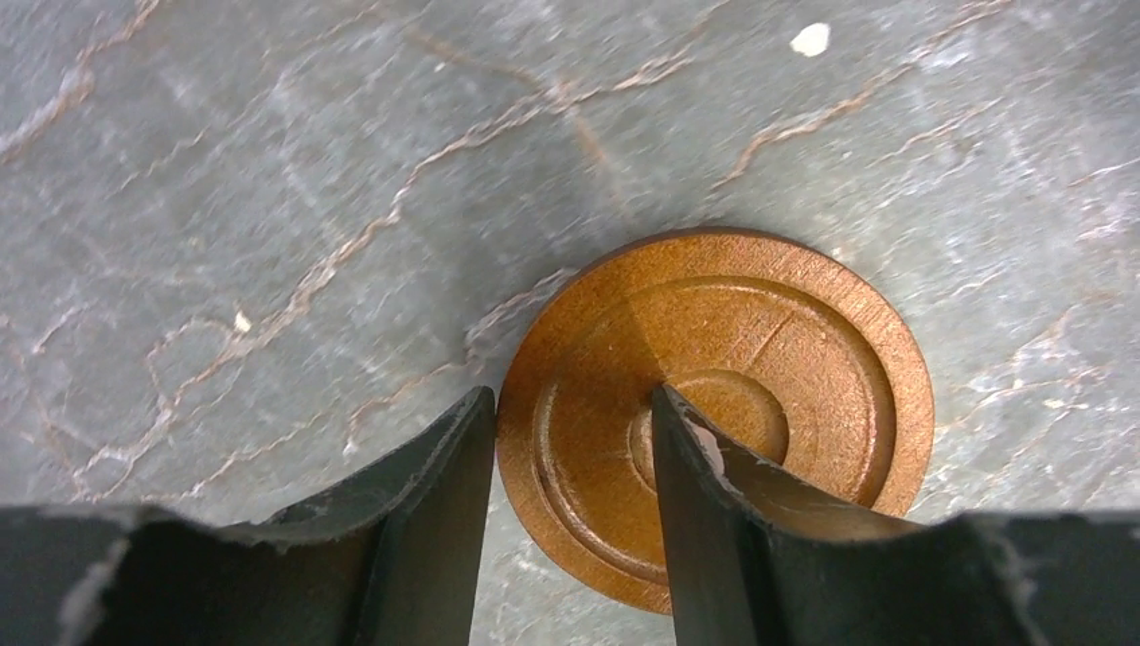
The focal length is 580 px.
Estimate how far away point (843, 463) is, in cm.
15.0
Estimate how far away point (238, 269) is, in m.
0.152
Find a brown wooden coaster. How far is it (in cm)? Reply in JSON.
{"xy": [718, 312], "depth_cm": 14.2}
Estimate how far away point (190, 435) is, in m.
0.169
